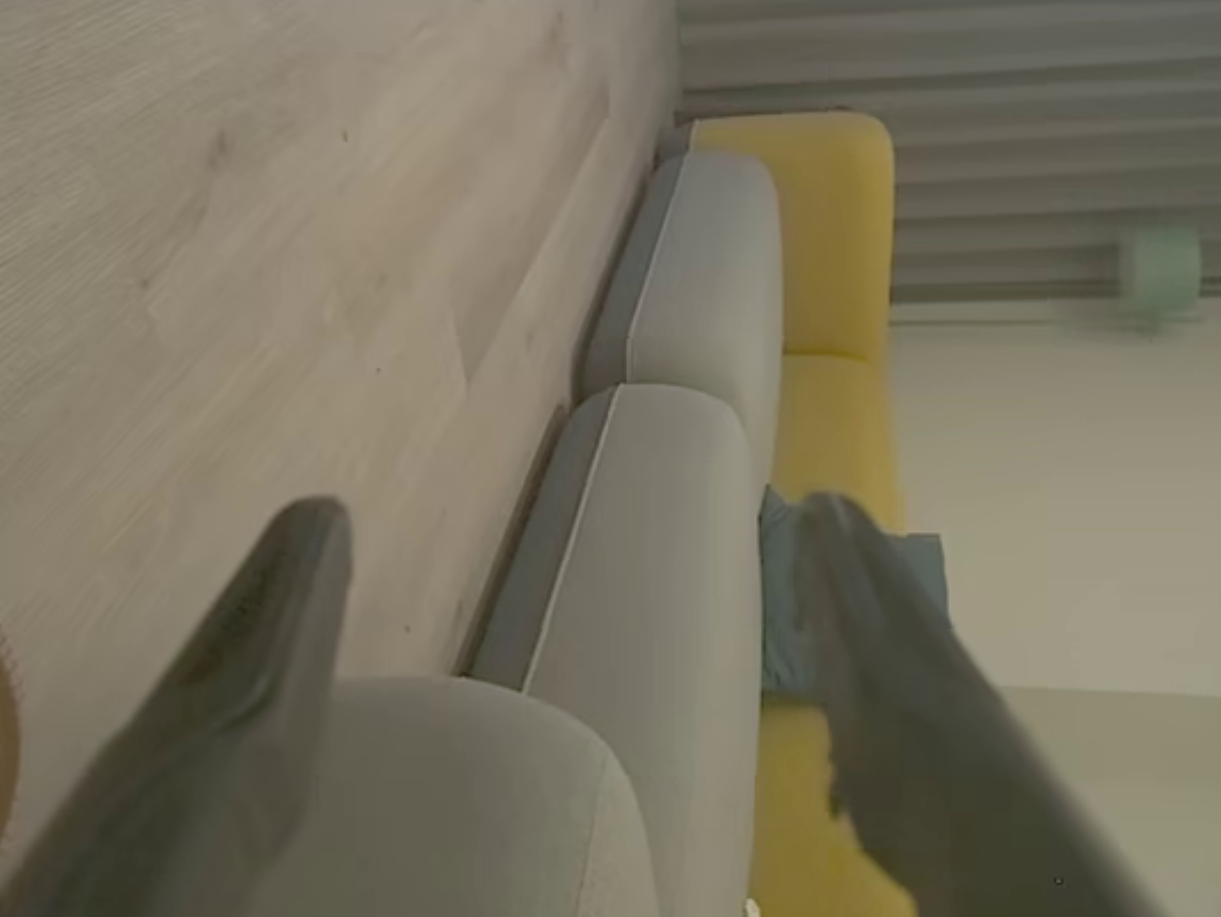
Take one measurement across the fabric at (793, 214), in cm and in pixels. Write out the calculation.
Physical size: about 67.4 cm
Edges: (793, 115), (793, 353)
Size in pixels = 353 - 115 = 238 px
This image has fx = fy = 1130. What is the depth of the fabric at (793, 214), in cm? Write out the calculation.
Depth = focal length * physical size / size in pixels = 1130 * 67.4 / 238 = 320.0 cm
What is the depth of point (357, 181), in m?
1.16
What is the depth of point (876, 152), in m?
3.04
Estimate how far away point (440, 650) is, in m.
1.40
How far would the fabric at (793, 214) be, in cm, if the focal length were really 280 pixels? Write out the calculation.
Depth = focal length * physical size / size in pixels = 280 * 67.4 / 238 = 79.3 cm
